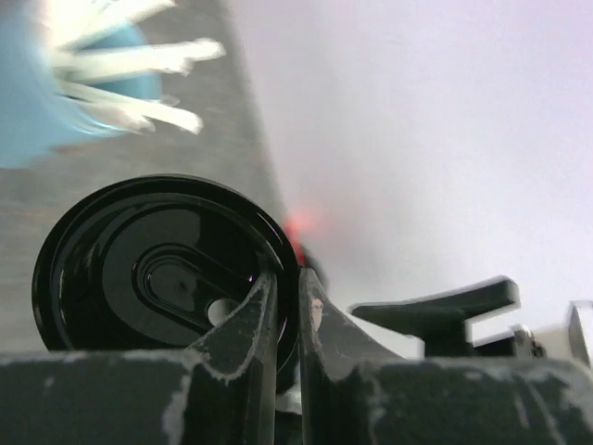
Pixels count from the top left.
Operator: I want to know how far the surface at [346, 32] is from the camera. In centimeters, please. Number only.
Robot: 70.5
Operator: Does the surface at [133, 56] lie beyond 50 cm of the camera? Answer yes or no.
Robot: No.
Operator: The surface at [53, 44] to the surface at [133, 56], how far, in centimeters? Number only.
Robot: 8.0
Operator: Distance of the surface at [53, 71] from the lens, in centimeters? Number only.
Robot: 26.7
